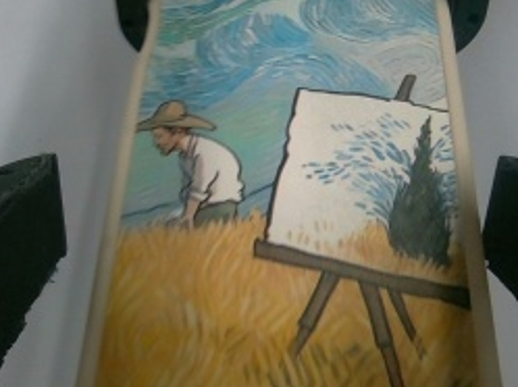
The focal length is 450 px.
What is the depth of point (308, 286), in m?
0.090
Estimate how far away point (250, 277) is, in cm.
9.1
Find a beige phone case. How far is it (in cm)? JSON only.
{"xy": [292, 281], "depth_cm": 9.1}
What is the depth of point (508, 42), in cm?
23.8
